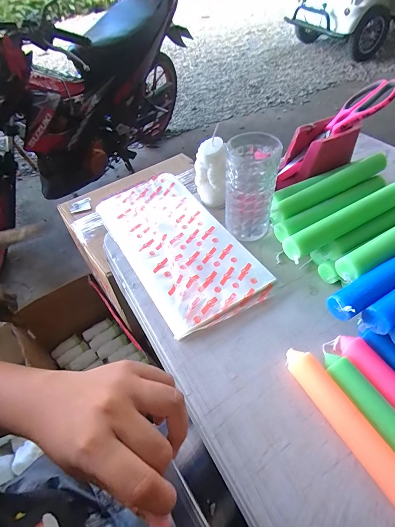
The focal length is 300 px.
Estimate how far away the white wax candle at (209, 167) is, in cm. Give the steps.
Endpoints: (212, 137), (210, 208)
Real size ≈ 11.2 cm
Size in pixels = √((212 − 210)² + (208 − 137)²) = 71 px
Depth = focal length × real size / size in pixels = 300 × 11.2 / 71 = 47.3 cm
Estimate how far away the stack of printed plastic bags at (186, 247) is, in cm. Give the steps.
Endpoints: (142, 183), (228, 318)
Real size ≈ 24.4 cm
Size in pixels = √((228 − 142)² + (318 − 183)²) = 160 px
Depth = focal length × real size / size in pixels = 300 × 24.4 / 160 = 45.8 cm
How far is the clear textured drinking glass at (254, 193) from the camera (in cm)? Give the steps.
Endpoints: (254, 132), (252, 241)
Real size ≈ 15.4 cm
Size in pixels = √((254 − 252)² + (241 − 132)²) = 109 px
Depth = focal length × real size / size in pixels = 300 × 15.4 / 109 = 42.4 cm
